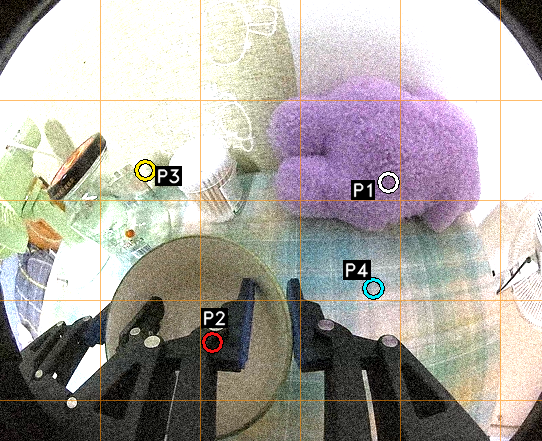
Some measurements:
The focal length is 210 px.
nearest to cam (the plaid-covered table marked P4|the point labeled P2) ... the point labeled P2
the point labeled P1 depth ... 139 millimeters
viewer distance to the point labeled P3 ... 262 millimeters
